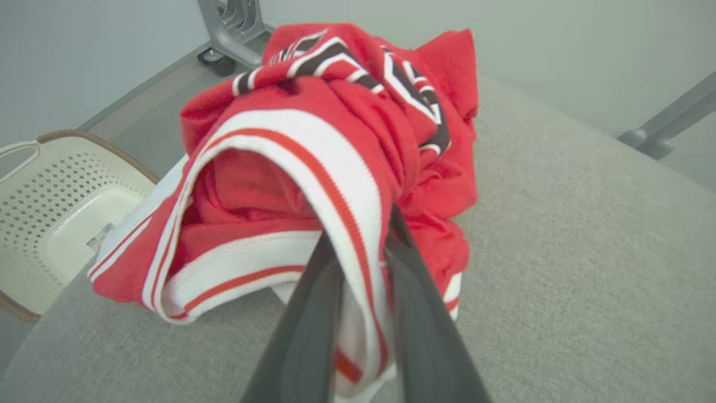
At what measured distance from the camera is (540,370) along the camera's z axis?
0.530 feet

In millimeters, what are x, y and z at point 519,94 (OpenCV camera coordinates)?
(186, -111, 309)

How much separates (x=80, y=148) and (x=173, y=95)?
32.3 centimetres

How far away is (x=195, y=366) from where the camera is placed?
148 millimetres

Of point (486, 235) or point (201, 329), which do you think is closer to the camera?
point (201, 329)

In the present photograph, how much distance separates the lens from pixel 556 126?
28.7 centimetres

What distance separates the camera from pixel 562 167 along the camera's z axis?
0.251 meters

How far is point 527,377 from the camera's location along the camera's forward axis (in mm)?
159

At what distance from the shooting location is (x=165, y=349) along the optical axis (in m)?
0.151

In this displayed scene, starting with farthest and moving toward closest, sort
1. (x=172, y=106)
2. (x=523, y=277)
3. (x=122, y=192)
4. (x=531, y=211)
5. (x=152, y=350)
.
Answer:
1. (x=172, y=106)
2. (x=122, y=192)
3. (x=531, y=211)
4. (x=523, y=277)
5. (x=152, y=350)

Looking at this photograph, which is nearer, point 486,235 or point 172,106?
point 486,235

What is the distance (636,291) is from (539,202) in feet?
0.307

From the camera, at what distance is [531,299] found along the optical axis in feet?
0.599

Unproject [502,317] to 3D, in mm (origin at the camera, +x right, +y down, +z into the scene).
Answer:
(94, 81, 175)

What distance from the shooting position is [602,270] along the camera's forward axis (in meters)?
0.200

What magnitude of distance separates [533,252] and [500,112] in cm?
15.1

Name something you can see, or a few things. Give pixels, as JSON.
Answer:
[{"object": "cream perforated basket", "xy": [50, 212]}]

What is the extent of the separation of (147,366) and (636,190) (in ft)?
1.354
